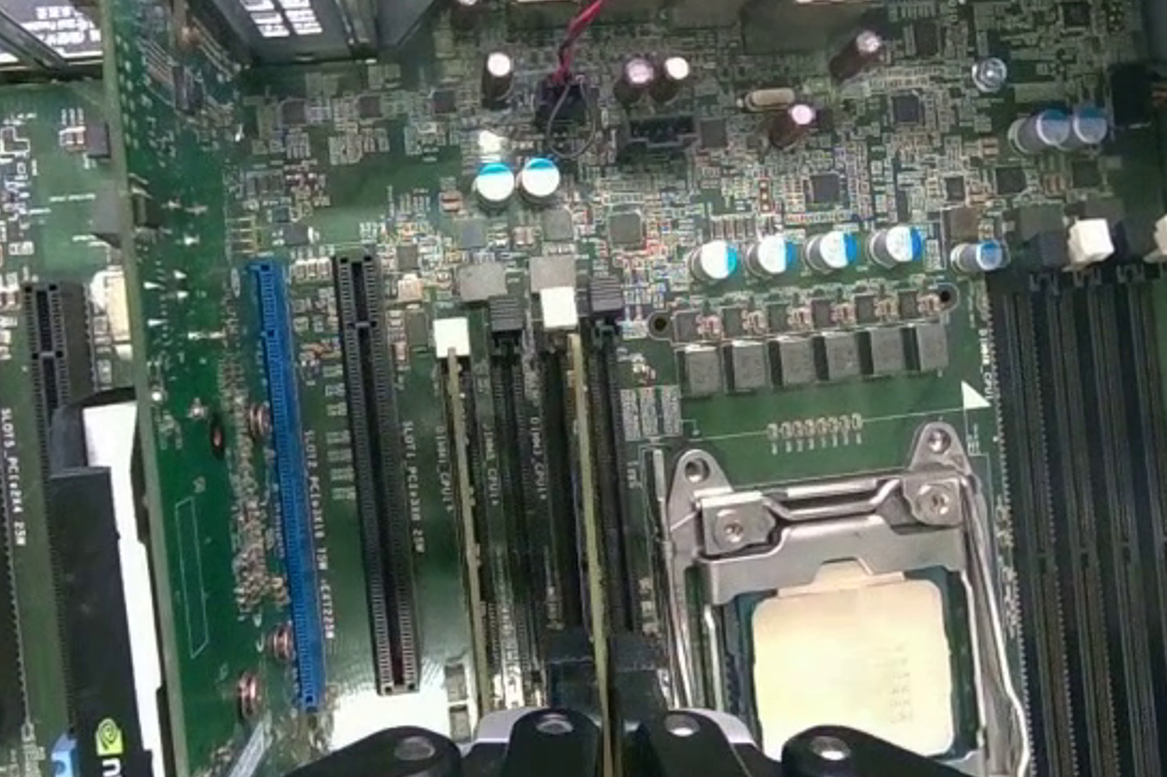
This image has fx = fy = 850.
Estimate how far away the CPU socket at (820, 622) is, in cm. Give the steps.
Real span ≈ 7.3 cm
Edges: (673, 638), (999, 603)
Span in the image = √((999 - 673)² + (638 - 603)²) = 328 px
Depth = focal length · real span / span in the image = 850 · 7.3 / 328 = 18.9 cm
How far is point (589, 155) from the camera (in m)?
0.18
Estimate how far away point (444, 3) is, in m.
0.18
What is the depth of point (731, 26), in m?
0.19
